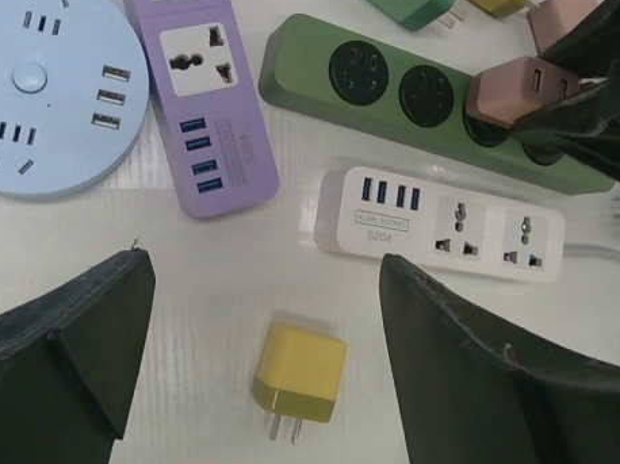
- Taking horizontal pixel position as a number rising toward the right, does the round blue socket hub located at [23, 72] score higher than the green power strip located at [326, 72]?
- No
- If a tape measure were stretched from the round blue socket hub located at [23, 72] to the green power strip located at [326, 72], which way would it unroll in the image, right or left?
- Right
